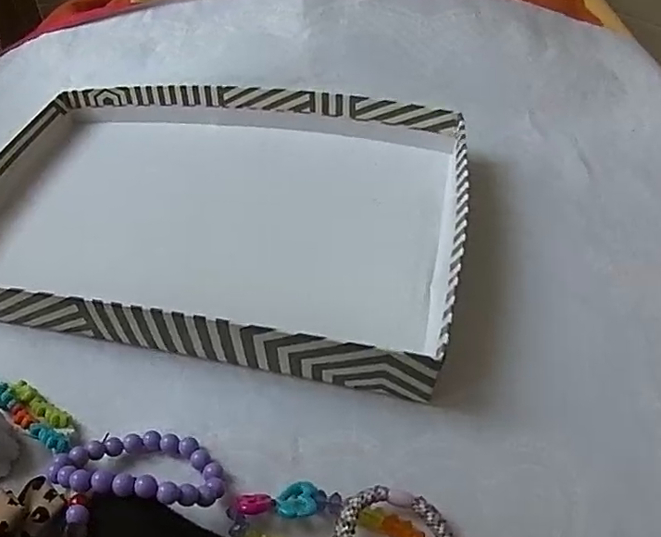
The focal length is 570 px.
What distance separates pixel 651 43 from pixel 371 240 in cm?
76.6

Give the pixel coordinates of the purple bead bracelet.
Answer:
(143, 475)

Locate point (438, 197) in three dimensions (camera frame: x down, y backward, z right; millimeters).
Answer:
(-50, -382, 74)

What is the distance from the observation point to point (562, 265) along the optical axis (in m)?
0.34

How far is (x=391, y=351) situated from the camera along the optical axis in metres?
0.24

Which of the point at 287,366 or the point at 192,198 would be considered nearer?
the point at 287,366

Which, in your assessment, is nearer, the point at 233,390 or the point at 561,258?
the point at 233,390

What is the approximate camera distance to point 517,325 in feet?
1.00

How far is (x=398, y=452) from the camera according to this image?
9.81 inches

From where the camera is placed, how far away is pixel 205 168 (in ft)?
1.32

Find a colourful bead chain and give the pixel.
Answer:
(23, 410)

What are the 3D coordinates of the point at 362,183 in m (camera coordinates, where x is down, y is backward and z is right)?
(-0.059, -0.389, 0.023)

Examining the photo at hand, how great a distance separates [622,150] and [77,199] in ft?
1.46

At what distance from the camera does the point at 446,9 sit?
499 millimetres

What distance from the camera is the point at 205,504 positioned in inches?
8.51

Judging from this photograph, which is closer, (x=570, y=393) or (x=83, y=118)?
(x=570, y=393)

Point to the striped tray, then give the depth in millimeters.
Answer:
(176,327), 264 millimeters

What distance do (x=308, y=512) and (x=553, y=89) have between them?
43.2cm

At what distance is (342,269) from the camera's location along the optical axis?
1.080ft

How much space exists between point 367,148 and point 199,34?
21.0 centimetres
